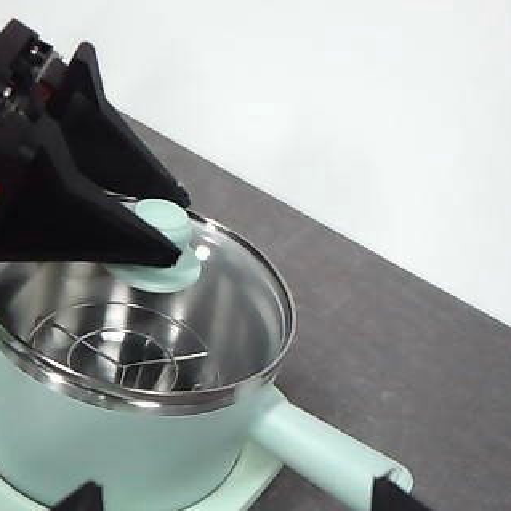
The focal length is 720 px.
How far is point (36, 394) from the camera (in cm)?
31.2
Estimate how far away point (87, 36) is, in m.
0.831
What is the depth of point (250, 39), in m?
0.732
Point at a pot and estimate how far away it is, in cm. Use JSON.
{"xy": [167, 345], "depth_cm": 42.3}
